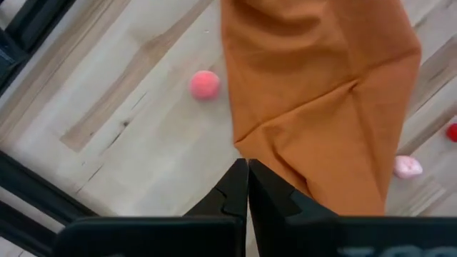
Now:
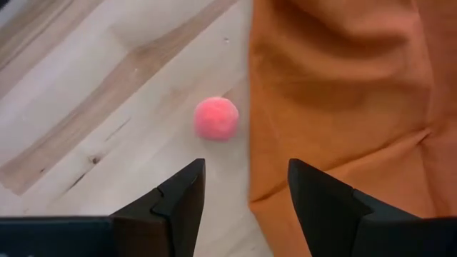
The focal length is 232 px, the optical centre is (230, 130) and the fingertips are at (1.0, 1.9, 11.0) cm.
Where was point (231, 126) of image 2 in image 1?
[216, 89]
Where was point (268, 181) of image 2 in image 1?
[245, 126]
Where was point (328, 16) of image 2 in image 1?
[268, 9]
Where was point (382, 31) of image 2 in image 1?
[304, 15]
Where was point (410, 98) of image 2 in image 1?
[336, 58]
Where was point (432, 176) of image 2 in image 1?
[361, 112]
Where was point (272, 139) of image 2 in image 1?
[245, 96]
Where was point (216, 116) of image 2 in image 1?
[205, 84]
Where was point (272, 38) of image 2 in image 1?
[235, 26]
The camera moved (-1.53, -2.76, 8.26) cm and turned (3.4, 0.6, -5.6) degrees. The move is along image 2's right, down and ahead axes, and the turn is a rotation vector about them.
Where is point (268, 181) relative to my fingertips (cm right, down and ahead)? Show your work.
Same point in image 1: (245, 126)
Lens distortion: small
Corrected for the turn = (245, 126) rotated by (-3.4, -0.6, 5.6) degrees = (242, 141)
Parallax in y = 141 - 181 = -40 px
Pixels from centre = 141 - 130 = 11 px
Depth = (focal length · move down - pixels from centre · move ahead) / parallax = (232 · (-2.76) - 11 · 8.26) / (-40) = (-640.32 - 90.86) / (-40) = -731.18 / (-40) = 18.3 cm
Right of the camera = (x - centre x) · depth / focal length = (268 - 230) · 18.3 / 232 = 3.0 cm
Down from the camera = (y - centre y) · depth / focal length = (181 - 130) · 18.3 / 232 = 4.0 cm
From the fingertips = (right, down, depth) - fingertips = (3.0, 4.0, 18.3) - (1.0, 1.9, 11.0) = (2.0, 2.1, 7.3) cm
Between the fingers? no
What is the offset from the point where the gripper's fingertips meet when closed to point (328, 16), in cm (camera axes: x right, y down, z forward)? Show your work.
Same point in image 1: (268, 9)
Lens distortion: small
Corrected for the turn = (268, 9) rotated by (-3.4, -0.6, 5.6) degrees = (275, 30)
Parallax in x = 275 - 328 = -53 px
Pixels from centre = 275 - 230 = 45 px
Depth = (focal length · move right - pixels from centre · move ahead) / parallax = (232 · (-1.53) - 45 · 8.26) / (-53) = (-354.96 - 371.7) / (-53) = -726.66 / (-53) = 13.7 cm
Right of the camera ≈ 5.9 cm
Down from the camera ≈ -6.9 cm
From the fingertips = (right, down, depth) - fingertips = (5.9, -6.9, 13.7) - (1.0, 1.9, 11.0) = (4.9, -8.8, 2.7) cm
Between the fingers? no
